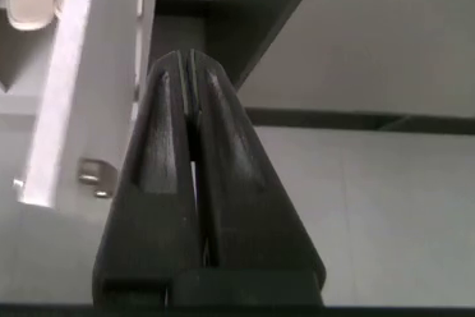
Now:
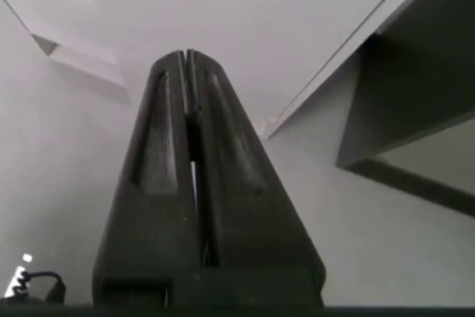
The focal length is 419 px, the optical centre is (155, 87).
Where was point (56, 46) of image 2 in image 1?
out of view
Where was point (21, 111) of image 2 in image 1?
out of view
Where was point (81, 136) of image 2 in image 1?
out of view
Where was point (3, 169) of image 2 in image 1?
out of view
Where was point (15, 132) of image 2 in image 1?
out of view
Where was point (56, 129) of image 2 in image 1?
out of view
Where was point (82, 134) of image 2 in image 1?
out of view
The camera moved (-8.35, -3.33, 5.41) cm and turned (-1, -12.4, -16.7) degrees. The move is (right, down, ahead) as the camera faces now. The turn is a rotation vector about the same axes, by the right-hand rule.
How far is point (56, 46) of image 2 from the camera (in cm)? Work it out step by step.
Same point in image 1: out of view, so can't triangulate
Estimated depth ≈ 101.5 cm
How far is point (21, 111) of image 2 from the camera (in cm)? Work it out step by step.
Same point in image 1: out of view, so can't triangulate
Estimated depth ≈ 96.8 cm
